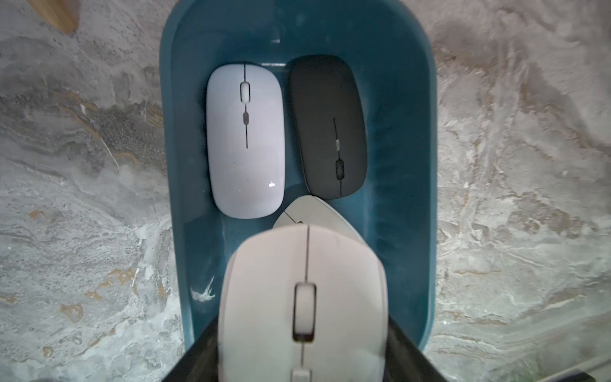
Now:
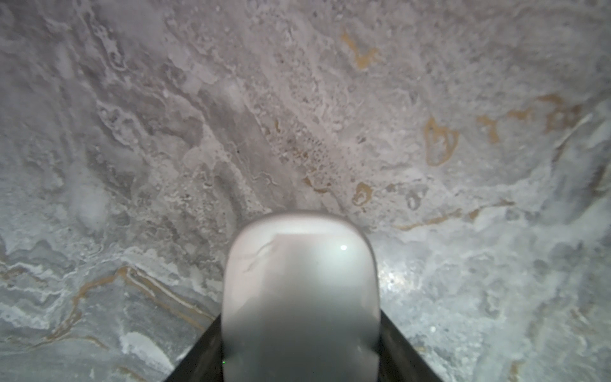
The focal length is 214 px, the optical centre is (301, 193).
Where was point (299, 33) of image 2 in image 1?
out of view
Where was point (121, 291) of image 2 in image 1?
out of view
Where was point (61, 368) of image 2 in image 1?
out of view
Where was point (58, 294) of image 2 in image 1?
out of view
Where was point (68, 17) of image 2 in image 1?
out of view
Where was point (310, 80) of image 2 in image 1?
out of view
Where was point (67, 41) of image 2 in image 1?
out of view
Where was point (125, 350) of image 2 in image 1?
out of view
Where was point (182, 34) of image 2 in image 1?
out of view
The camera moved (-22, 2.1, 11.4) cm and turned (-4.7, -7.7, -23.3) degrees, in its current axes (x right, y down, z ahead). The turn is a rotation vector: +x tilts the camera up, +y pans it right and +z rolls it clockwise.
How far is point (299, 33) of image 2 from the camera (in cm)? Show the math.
Match in image 1: out of view, so can't triangulate
Depth by eye: about 7.4 cm
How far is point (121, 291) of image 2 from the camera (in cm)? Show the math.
Match in image 1: out of view, so can't triangulate
Depth by eye: about 9.3 cm
